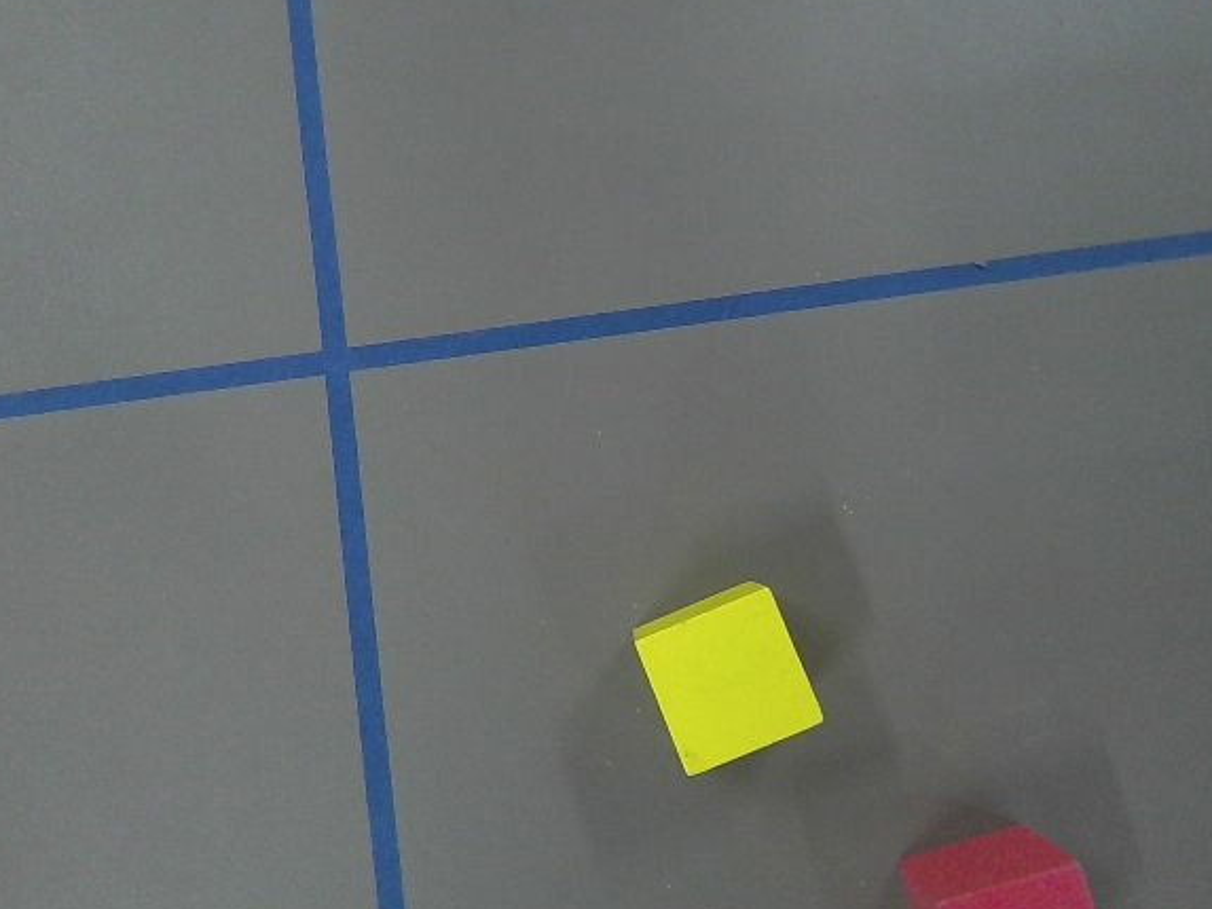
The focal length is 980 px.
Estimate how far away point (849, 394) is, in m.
0.397
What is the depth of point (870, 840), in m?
0.377
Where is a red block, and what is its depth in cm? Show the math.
Position in the image: (1007, 874)
Opposite edges: (904, 874), (1084, 874)
Size in the image = 1084 - 904 = 180 px
Actual size: about 6.2 cm
Depth = focal length * actual size / size in the image = 980 * 6.2 / 180 = 33.8 cm
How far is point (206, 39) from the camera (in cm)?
41.5
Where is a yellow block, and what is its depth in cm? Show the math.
Position in the image: (720, 658)
Opposite edges: (659, 703), (794, 648)
Size in the image = sqrt((794 - 659)^2 + (703 - 648)^2) = 146 px
Actual size: about 5.0 cm
Depth = focal length * actual size / size in the image = 980 * 5.0 / 146 = 33.6 cm
